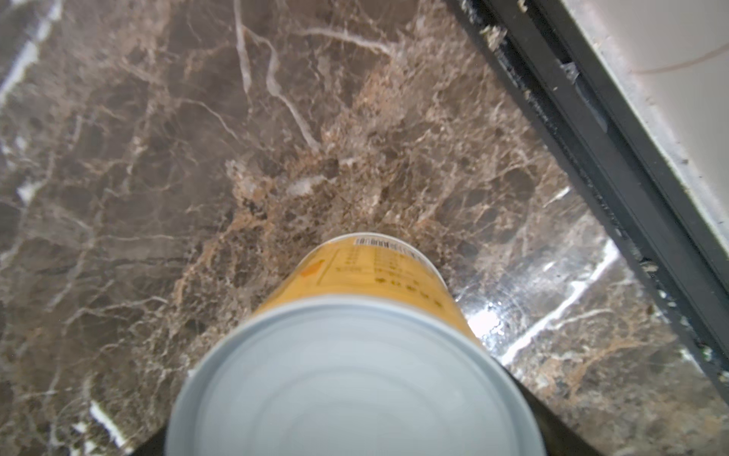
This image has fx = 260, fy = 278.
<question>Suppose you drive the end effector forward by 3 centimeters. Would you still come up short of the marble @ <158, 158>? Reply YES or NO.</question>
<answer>YES</answer>
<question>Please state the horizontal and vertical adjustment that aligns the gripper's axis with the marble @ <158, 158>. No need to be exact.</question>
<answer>left 8 centimeters, then up 6 centimeters</answer>
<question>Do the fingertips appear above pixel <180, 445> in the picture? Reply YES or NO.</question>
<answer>YES</answer>
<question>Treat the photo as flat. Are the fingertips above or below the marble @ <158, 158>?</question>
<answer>below</answer>
